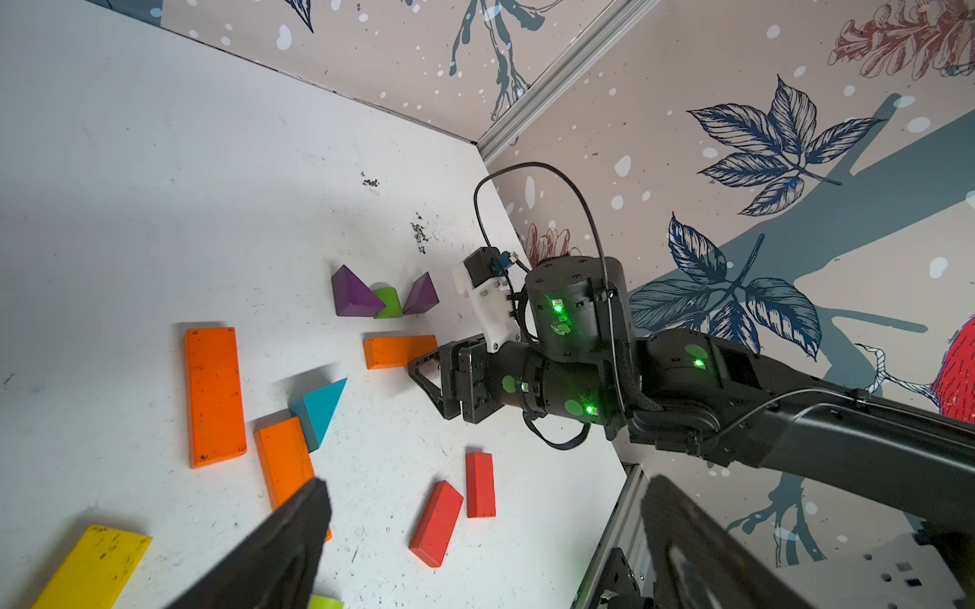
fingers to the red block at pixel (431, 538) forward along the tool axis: 12.3 cm
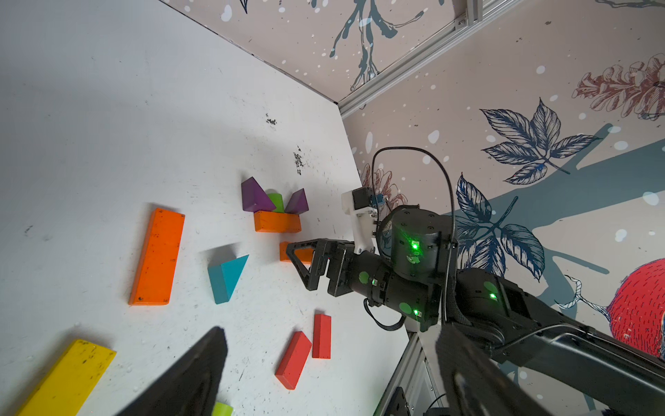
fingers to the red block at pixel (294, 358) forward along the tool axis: 13.6 cm
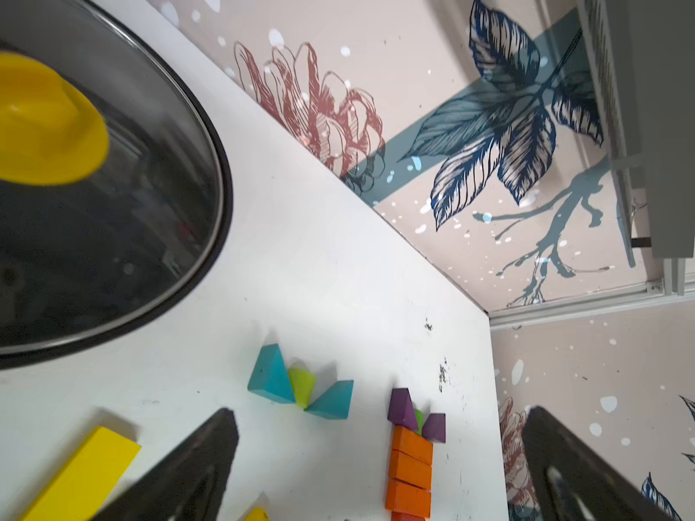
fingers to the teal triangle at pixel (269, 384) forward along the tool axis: 12.6 cm
